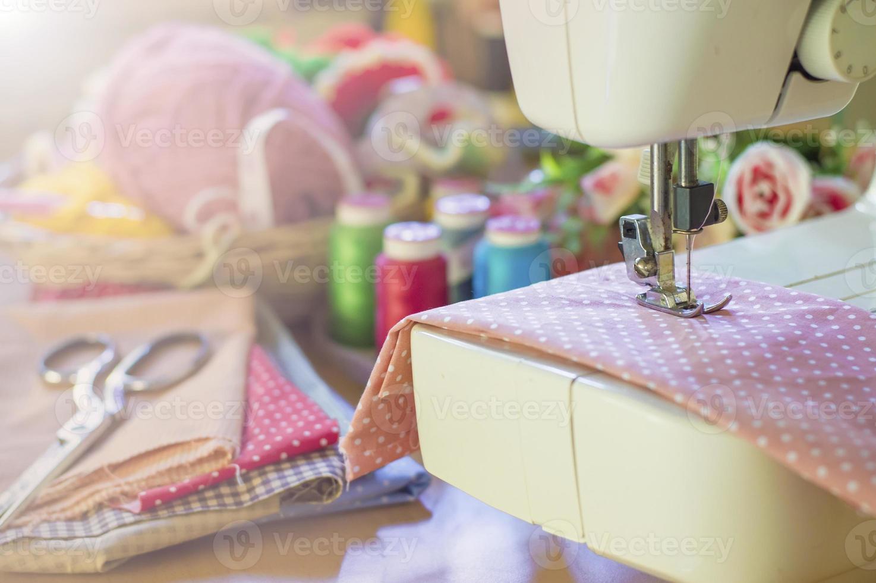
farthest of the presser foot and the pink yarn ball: the pink yarn ball
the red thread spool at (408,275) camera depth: 543 millimeters
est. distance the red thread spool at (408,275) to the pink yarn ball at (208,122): 114 millimeters
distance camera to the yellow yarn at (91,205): 590 millimeters
